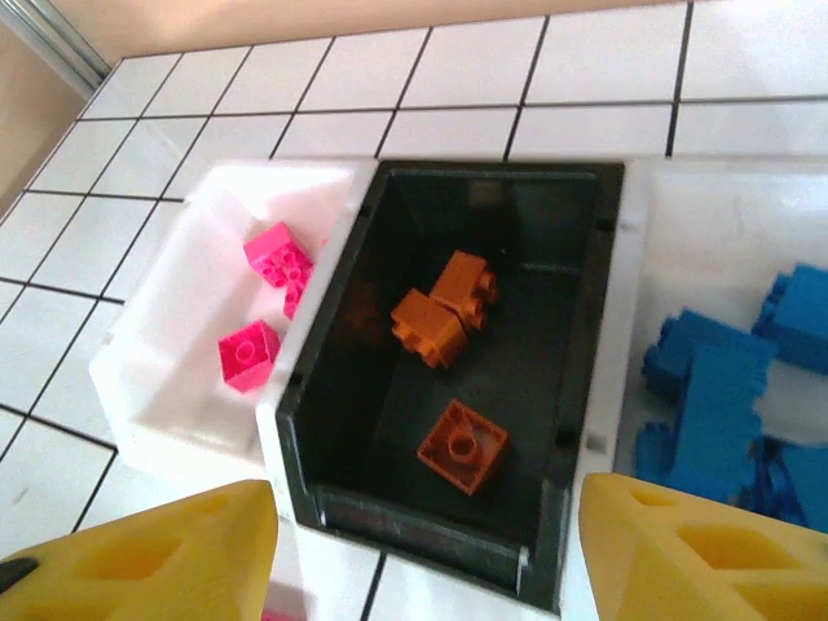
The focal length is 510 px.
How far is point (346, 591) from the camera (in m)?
0.25
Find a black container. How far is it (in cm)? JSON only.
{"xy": [360, 404], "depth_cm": 25.8}
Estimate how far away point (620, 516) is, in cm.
7.5
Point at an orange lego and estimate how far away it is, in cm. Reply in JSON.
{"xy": [463, 446], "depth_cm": 24.3}
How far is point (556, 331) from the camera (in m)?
0.27
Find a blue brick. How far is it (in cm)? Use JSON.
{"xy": [792, 320], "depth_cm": 20.9}
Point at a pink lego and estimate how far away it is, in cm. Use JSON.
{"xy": [249, 352], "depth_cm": 31.1}
